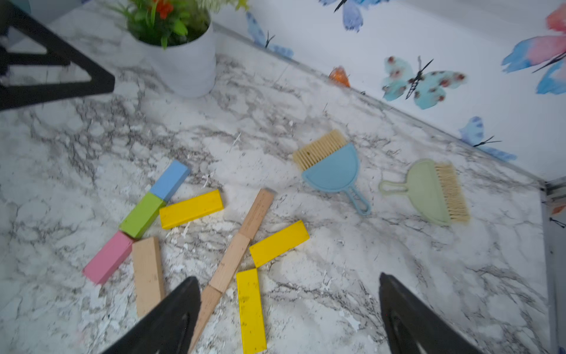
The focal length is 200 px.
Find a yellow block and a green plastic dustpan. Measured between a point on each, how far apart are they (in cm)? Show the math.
Yellow block: at (291, 236), depth ~ 30.9 cm
Green plastic dustpan: at (421, 187), depth ~ 37.4 cm
Gap across the image ~ 25.6 cm
Depth gap = 37.4 - 30.9 = 6.5 cm
Straight-line distance = sqrt(gap across the image**2 + depth gap**2) = sqrt(25.6**2 + 6.5**2) = 26.4 cm
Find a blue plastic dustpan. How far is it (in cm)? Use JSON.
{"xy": [333, 175], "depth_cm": 36.6}
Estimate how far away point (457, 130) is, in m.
0.442
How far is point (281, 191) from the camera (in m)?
0.351
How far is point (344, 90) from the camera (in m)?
0.458
